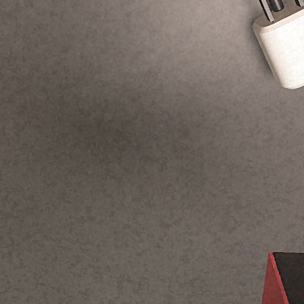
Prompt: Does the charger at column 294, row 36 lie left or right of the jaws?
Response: right

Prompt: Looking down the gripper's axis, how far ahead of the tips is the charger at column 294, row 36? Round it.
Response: 8 centimetres

